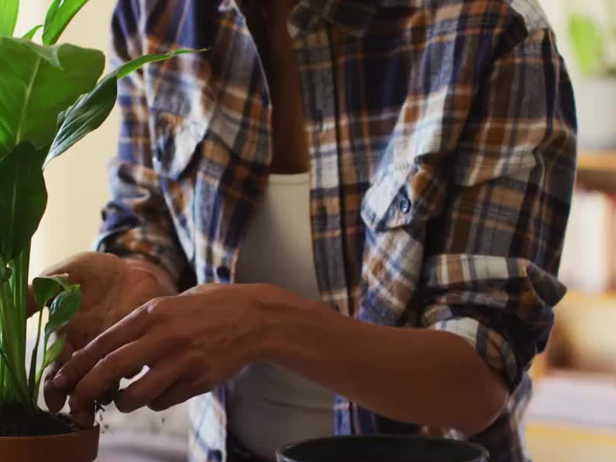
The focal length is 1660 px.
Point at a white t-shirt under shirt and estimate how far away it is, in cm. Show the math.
Position in the image: (294, 269)
Edge pixels: (272, 459), (283, 175)
Size in the image = sqrt((283 - 272)^2 + (459 - 175)^2) = 284 px
Real size ≈ 32.1 cm
Depth = focal length * real size / size in the image = 1660 * 32.1 / 284 = 187.6 cm
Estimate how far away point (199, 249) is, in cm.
188.8
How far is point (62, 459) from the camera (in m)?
1.344
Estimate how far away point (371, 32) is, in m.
1.798
